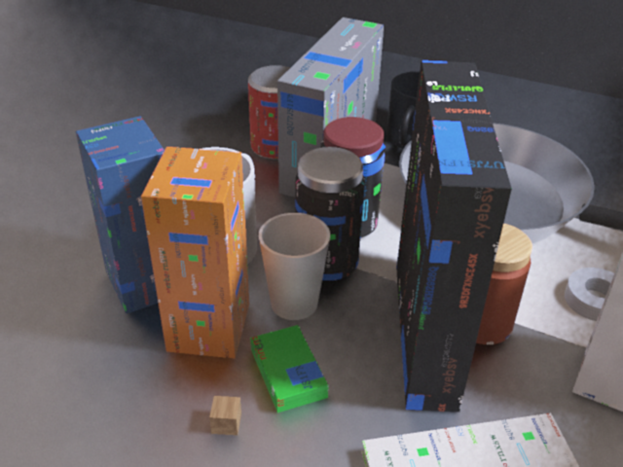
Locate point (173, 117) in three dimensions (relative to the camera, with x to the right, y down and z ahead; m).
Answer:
(-0.208, -0.175, 1.089)

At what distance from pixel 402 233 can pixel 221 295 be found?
217mm

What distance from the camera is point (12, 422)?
2.154 ft

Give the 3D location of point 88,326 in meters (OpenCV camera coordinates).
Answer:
(-0.232, 0.097, 0.751)

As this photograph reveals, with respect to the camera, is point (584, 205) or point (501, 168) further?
point (584, 205)

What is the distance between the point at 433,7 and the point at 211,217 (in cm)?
74.8

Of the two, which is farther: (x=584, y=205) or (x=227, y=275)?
(x=584, y=205)

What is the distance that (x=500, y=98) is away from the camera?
1.15 m

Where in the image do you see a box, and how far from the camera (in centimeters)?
[288,368], 68.6 centimeters

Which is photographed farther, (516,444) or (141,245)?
(141,245)

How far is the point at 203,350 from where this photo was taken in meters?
0.72

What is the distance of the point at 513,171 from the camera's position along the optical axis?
979mm

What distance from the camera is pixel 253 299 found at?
78.7 centimetres

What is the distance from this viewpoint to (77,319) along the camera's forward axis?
2.489 feet

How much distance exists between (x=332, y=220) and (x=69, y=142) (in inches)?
18.73

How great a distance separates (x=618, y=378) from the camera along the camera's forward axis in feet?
2.15

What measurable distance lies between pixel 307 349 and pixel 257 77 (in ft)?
1.36

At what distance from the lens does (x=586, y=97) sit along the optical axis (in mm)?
1158
